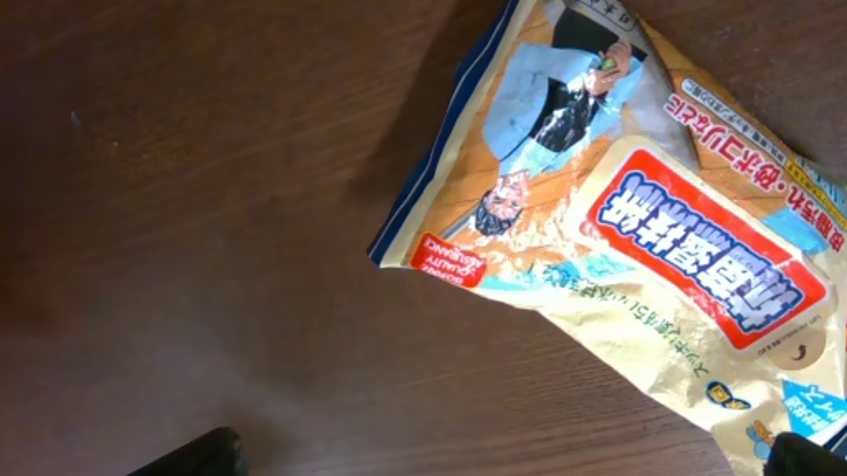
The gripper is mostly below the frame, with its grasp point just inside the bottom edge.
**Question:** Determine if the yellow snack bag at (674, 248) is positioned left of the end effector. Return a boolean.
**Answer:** false

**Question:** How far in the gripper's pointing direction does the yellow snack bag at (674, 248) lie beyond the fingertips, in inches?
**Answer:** Around 3.9 inches to go.

